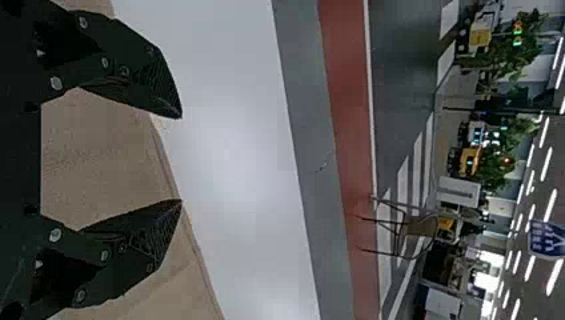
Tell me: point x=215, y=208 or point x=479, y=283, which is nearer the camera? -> point x=215, y=208
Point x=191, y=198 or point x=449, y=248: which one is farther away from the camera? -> point x=449, y=248
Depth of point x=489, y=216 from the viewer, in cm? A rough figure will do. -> 818 cm
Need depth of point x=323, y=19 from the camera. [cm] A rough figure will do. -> 212 cm
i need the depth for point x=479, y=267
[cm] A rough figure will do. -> 735 cm
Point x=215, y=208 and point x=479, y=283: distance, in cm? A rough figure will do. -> 899 cm
